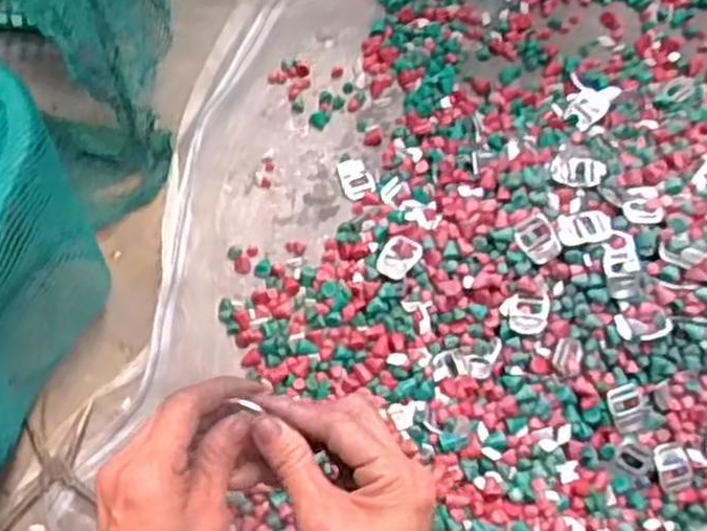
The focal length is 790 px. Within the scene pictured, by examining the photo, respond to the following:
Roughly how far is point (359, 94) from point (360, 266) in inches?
7.26

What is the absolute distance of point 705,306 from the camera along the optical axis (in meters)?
0.68

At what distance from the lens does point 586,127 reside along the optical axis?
778 mm

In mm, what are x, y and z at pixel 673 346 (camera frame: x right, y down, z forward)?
(251, 66, 681)

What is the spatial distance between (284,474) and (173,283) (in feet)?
1.07

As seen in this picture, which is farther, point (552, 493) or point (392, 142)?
point (392, 142)

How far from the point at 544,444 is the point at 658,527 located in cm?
11.7

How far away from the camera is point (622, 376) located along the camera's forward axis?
26.71 inches

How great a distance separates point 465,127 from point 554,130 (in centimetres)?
8.3

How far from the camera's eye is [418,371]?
2.206 ft

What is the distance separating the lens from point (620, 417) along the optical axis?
68.3 cm

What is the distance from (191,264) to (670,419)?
416mm

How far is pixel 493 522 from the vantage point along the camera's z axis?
24.07 inches

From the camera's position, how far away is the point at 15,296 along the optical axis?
1.774 feet

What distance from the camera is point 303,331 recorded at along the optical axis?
68.2 centimetres

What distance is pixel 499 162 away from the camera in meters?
0.71

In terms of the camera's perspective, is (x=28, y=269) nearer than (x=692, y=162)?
Yes

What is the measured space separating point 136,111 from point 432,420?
356 millimetres

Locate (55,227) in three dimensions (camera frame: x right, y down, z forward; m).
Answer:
(-0.225, -0.028, 0.568)

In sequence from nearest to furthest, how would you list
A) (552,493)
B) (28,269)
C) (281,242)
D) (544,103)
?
(28,269)
(552,493)
(281,242)
(544,103)

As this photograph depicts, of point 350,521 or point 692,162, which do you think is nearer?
point 350,521

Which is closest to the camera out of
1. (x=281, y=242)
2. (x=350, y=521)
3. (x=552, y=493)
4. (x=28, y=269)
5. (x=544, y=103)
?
(x=350, y=521)

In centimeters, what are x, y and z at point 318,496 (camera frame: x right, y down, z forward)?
(-1.7, 10.0, 34.1)
